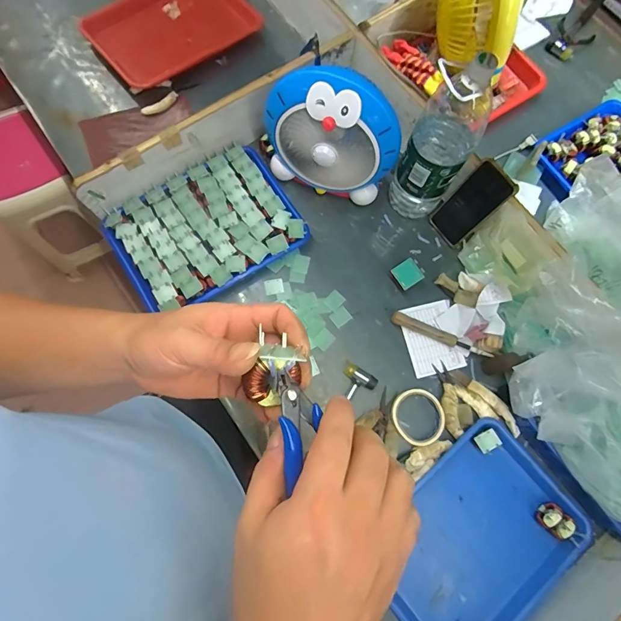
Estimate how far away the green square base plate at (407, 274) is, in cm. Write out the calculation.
Edge pixels: (394, 280), (417, 264)
Real size ≈ 5.2 cm
Size in the image = √((417 − 394)² + (280 − 264)²) = 28 px
Focal length ≈ 390 px
Distance = focal length × real size / size in the image = 390 × 5.2 / 28 = 72.4 cm
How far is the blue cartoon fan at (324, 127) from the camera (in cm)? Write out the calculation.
Edge pixels: (332, 65), (332, 194)
Real size ≈ 22.5 cm
Size in the image = 194 − 65 = 129 px
Distance = focal length × real size / size in the image = 390 × 22.5 / 129 = 68.0 cm
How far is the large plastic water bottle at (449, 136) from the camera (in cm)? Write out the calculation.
Edge pixels: (478, 54), (413, 218)
Real size ≈ 29.6 cm
Size in the image = √((478 − 413)² + (218 − 54)²) = 176 px
Distance = focal length × real size / size in the image = 390 × 29.6 / 176 = 65.6 cm
